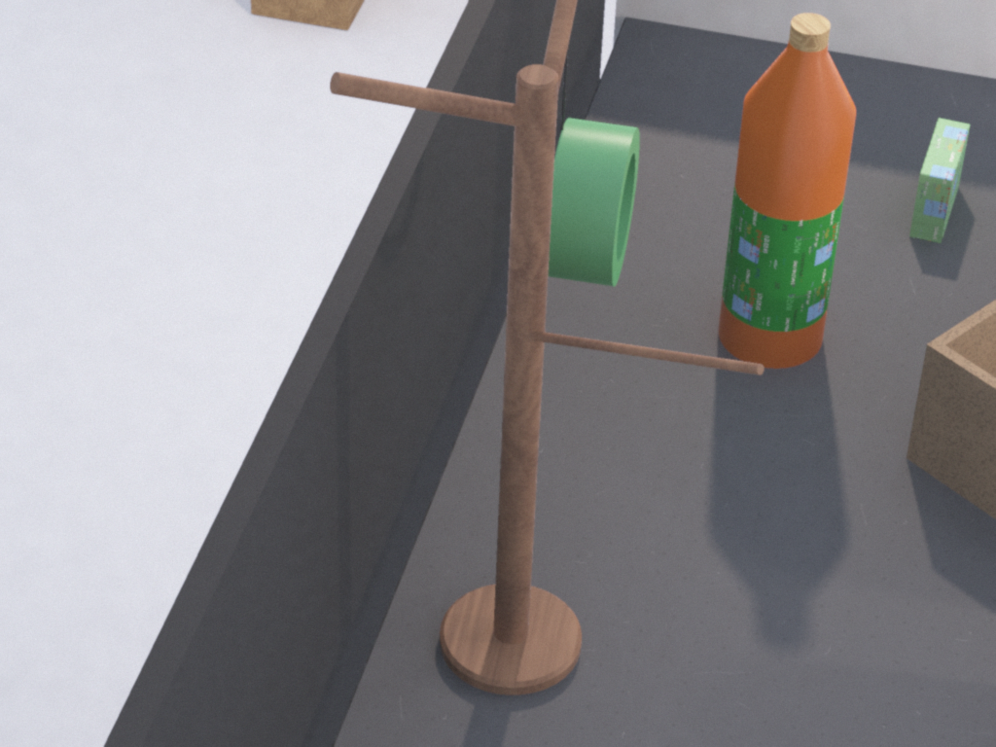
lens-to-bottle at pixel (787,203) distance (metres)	2.04
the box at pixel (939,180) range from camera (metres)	2.25
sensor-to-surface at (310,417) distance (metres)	1.69
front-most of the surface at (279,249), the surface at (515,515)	surface at (515,515)
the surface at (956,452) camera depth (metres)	2.03
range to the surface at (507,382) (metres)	1.73
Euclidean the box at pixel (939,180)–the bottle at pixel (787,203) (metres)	0.26
